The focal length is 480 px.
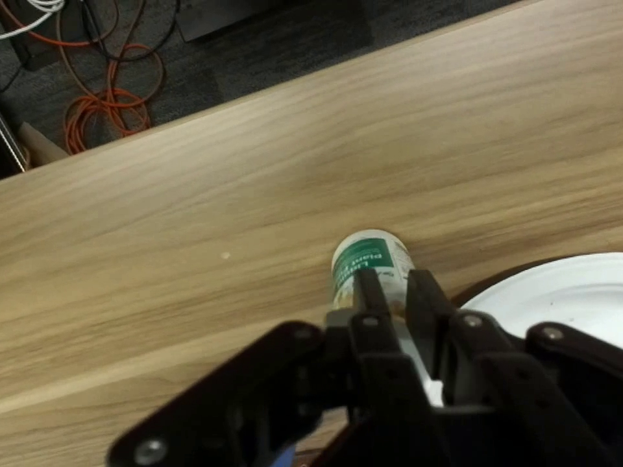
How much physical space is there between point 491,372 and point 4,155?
1.445m

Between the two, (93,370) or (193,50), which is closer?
(93,370)

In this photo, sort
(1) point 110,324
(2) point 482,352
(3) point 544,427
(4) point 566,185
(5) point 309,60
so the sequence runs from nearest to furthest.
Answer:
(3) point 544,427
(2) point 482,352
(4) point 566,185
(1) point 110,324
(5) point 309,60

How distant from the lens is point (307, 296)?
0.265 m

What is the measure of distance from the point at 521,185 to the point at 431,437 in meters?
0.198

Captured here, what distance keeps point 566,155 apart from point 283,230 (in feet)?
0.487

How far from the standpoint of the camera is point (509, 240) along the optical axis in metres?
0.253

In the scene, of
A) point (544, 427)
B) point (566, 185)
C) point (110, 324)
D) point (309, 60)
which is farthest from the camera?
point (309, 60)

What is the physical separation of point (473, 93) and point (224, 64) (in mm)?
1112

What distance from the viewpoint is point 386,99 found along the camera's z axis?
0.236 meters

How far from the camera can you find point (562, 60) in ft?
0.749

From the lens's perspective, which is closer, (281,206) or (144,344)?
(281,206)

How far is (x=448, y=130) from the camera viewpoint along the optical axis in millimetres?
239

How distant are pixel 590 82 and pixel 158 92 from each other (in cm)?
120.7

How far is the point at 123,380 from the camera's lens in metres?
0.283

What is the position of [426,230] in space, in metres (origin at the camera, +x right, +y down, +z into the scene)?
(0.061, -0.002, 0.253)

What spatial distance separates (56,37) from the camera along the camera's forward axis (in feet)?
4.073

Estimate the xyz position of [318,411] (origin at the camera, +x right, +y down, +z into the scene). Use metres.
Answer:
(0.002, 0.046, 0.122)

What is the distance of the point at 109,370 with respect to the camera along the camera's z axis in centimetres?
28.1

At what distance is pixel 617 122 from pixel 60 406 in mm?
347

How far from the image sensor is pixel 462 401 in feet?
0.379

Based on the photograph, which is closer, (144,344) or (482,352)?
(482,352)

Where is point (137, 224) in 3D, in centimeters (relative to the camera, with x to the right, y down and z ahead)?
(-9.4, -0.5, 25.7)
